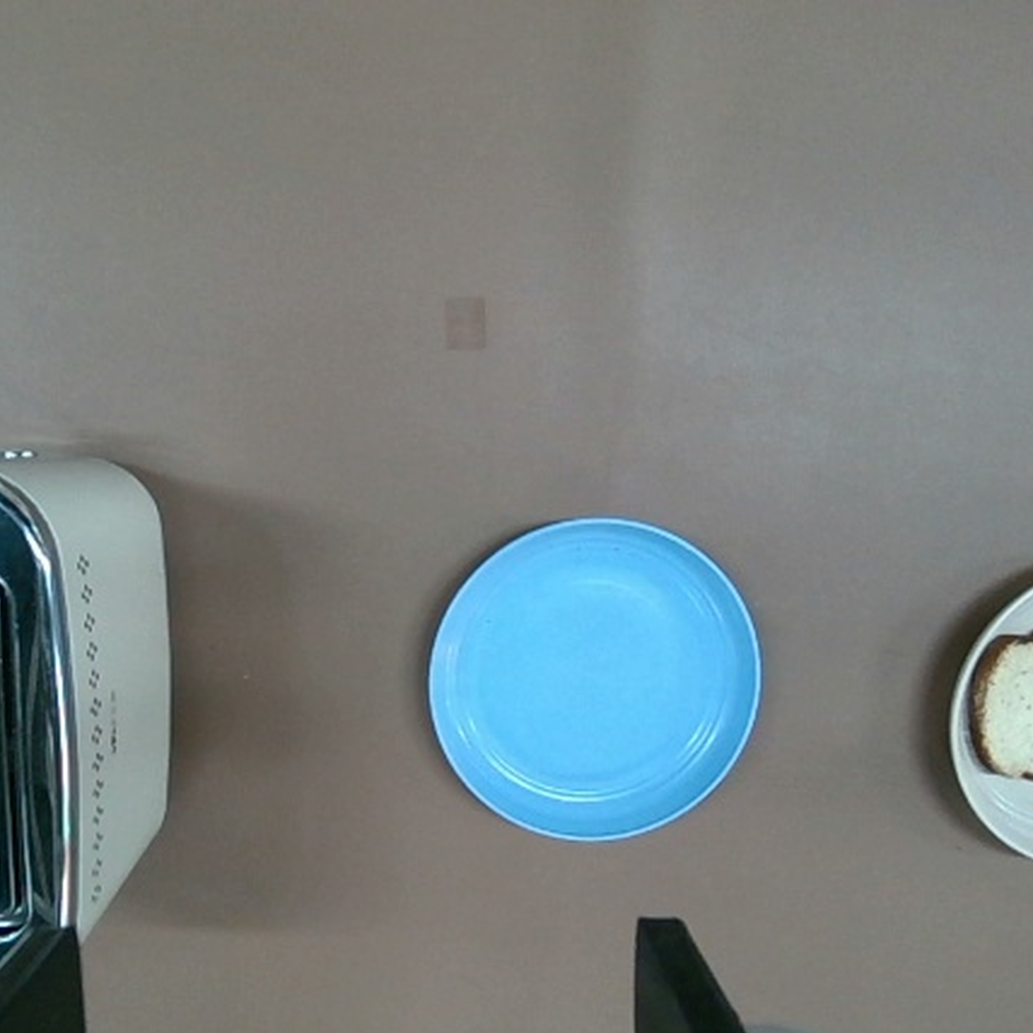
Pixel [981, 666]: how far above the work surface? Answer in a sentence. Its height is 1.7 centimetres.
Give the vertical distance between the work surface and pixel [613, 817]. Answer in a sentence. It's 1.6 centimetres up.
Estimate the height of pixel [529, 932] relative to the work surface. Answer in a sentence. Its height is 0.0 centimetres.
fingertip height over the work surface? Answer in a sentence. The drop is 41.1 centimetres.
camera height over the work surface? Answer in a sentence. It's 56.4 centimetres up.
